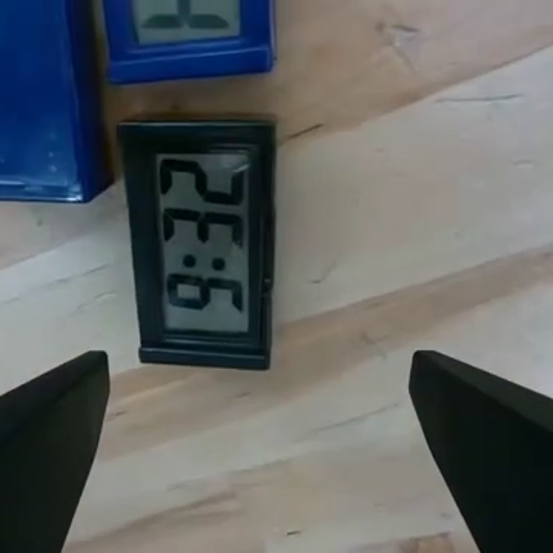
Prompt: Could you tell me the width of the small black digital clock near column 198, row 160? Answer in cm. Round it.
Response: 3

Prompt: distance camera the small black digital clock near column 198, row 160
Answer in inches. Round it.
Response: 4

